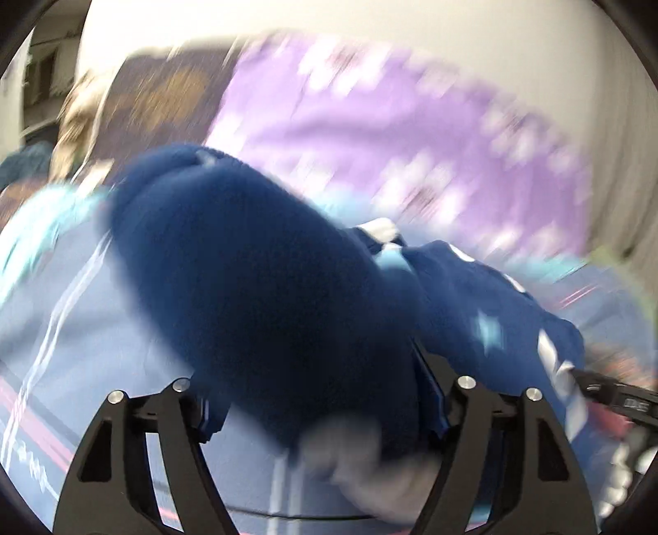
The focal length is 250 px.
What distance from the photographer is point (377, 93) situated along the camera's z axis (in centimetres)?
57.5

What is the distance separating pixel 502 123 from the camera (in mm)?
586

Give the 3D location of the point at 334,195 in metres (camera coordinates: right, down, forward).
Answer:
(0.020, -0.167, 0.569)

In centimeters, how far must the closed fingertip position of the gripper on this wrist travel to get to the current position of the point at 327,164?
55.6

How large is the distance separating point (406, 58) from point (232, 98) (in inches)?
21.12

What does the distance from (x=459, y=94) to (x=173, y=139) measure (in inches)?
34.24

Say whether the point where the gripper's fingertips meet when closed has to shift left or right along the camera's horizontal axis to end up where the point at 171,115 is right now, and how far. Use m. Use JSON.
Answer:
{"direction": "left", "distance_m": 0.460}

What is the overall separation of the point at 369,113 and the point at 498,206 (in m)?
0.476

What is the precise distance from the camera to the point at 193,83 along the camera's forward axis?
0.543 m

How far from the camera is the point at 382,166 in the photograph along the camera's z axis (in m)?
0.612

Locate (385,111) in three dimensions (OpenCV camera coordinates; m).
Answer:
(0.162, -0.425, 0.583)

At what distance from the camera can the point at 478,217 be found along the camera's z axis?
25.04 inches

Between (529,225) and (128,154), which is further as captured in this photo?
(529,225)

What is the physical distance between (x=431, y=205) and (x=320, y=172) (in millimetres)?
307

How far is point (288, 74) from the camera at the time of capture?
566mm

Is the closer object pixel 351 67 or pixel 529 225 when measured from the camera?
pixel 351 67

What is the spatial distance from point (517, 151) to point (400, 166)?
0.467 m

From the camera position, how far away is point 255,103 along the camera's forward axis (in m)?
0.575

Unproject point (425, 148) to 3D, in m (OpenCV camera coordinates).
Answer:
(0.275, -0.329, 0.607)

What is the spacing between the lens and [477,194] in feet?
2.068

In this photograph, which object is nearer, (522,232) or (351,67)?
(351,67)

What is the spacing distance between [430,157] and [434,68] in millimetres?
324

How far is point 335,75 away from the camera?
56.8 centimetres

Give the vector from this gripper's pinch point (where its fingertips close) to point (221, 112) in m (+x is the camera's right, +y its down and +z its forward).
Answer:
(-0.292, -0.471, 0.444)
